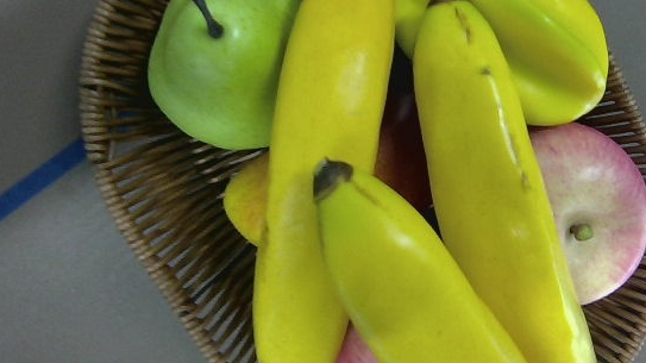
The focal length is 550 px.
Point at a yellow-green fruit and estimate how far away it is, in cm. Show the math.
Pixel: (488, 187)
Edge pixels: (439, 225), (545, 193)
Size in the image = √((545 − 439)² + (225 − 193)²) = 111 px
Real size ≈ 3.6 cm
Depth = focal length × real size / size in the image = 550 × 3.6 / 111 = 17.8 cm
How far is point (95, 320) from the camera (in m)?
0.27
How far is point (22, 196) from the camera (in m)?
0.26
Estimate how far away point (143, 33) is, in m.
0.23
